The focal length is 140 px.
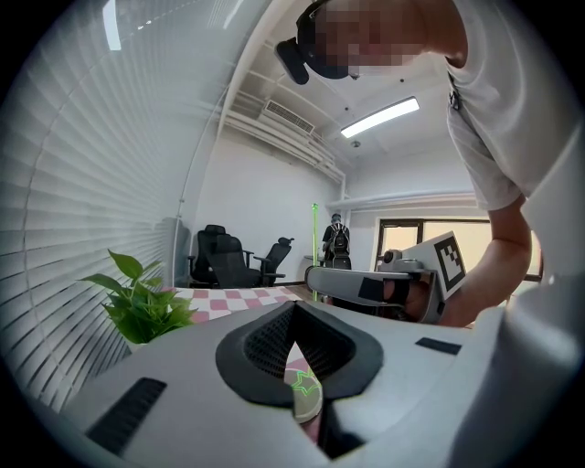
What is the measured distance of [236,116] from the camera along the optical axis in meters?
1.566

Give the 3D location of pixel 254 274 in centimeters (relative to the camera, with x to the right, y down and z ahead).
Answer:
(-59.9, 57.1, 186.5)

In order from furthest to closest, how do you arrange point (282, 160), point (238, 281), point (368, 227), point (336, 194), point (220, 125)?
point (336, 194) → point (368, 227) → point (282, 160) → point (220, 125) → point (238, 281)

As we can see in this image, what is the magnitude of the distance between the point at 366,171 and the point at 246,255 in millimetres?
3190

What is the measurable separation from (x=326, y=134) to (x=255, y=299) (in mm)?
3007

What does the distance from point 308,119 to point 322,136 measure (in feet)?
1.463

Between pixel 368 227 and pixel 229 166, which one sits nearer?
pixel 229 166

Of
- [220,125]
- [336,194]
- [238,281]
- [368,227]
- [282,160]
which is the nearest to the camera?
[238,281]

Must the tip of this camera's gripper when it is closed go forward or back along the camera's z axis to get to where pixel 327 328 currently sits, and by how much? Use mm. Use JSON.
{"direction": "back", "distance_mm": 42}

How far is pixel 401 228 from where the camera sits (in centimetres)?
258.7

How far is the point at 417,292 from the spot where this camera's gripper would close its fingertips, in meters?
0.118

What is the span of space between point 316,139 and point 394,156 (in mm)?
1749

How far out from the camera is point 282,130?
1.983 metres

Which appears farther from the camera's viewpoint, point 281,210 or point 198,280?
point 281,210

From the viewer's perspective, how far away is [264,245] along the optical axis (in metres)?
2.484

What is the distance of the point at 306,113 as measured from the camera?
205.3 centimetres

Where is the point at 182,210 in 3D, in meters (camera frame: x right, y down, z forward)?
(-0.820, -0.173, 0.811)

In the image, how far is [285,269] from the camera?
2770mm

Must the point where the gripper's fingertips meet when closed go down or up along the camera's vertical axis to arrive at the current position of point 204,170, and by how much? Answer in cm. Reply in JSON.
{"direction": "up", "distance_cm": 90.3}

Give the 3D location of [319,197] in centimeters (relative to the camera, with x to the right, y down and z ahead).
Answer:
(56.1, -90.7, 327.4)

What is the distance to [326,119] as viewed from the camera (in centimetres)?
211.3

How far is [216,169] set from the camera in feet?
6.195

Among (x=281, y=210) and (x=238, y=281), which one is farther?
(x=281, y=210)

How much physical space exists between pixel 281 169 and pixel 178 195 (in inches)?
90.24

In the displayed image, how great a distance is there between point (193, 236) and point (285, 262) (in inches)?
68.62

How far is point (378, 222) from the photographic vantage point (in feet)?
9.436

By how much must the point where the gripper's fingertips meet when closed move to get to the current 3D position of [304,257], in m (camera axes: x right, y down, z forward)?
(0.176, 0.453, 2.914)
